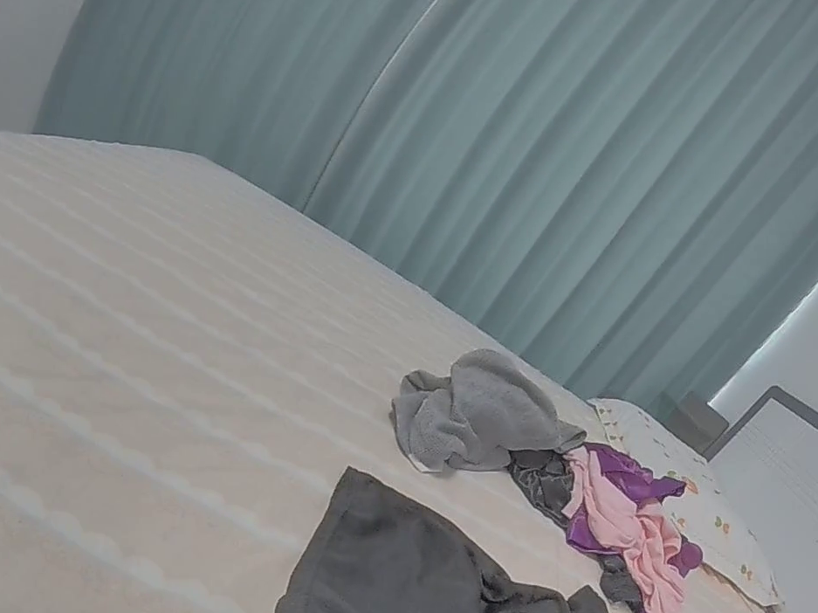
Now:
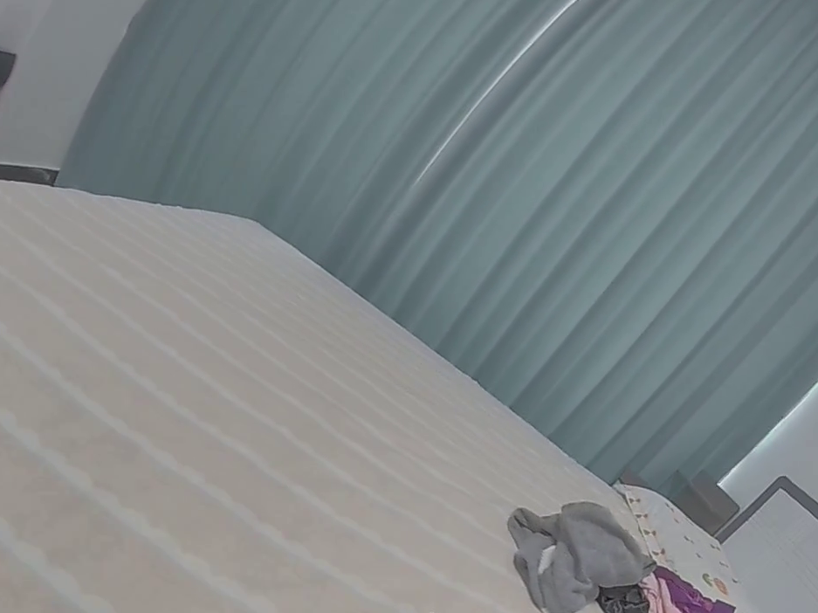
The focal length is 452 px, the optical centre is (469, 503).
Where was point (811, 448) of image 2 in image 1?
[806, 355]
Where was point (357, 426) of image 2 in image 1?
[230, 287]
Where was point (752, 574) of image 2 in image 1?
[740, 488]
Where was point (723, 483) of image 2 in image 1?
[713, 401]
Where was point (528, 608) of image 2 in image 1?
[400, 457]
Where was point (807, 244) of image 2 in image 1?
[788, 143]
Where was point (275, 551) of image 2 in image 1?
[63, 352]
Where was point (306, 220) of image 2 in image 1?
[261, 156]
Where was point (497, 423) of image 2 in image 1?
[437, 322]
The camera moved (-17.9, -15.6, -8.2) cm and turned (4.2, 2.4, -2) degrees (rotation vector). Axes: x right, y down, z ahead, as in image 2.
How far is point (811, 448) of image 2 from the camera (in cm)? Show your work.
Match in image 1: (806, 355)
Lens distortion: too large to triangulate
Depth ~ 142.2 cm
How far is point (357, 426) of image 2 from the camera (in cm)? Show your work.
Match in image 1: (230, 287)
Lens distortion: too large to triangulate
Depth ~ 62.3 cm
